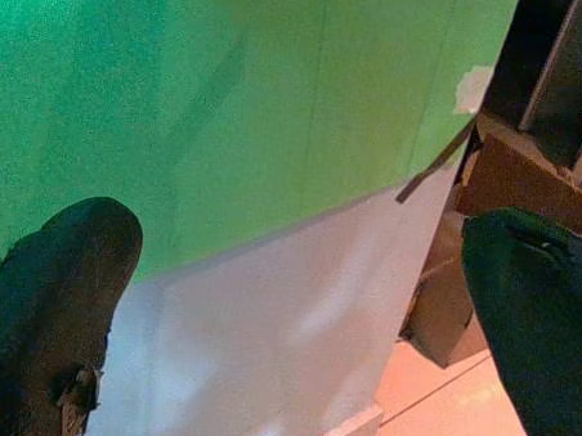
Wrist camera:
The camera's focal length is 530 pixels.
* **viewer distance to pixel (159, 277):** 37.1 cm
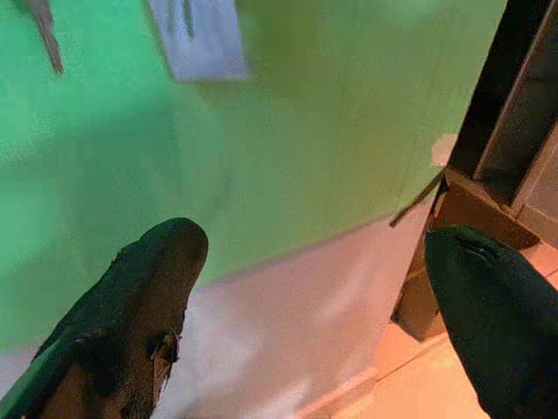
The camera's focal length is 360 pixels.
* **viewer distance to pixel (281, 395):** 68.9 cm
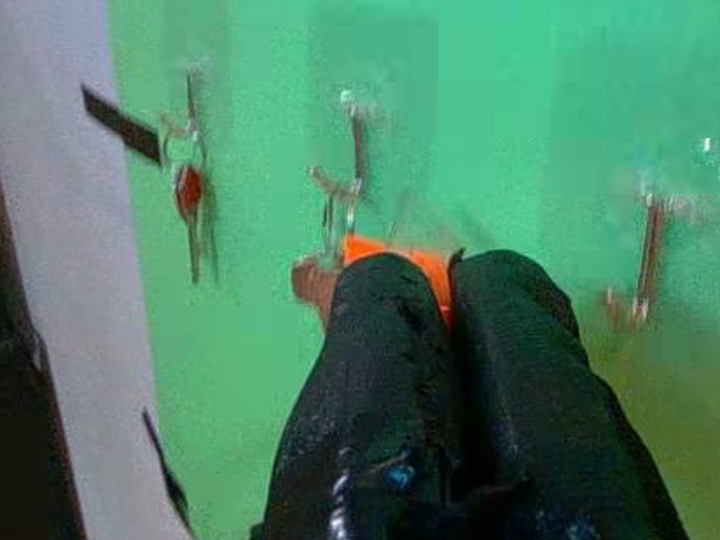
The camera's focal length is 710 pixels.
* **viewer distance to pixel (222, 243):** 25.7 cm
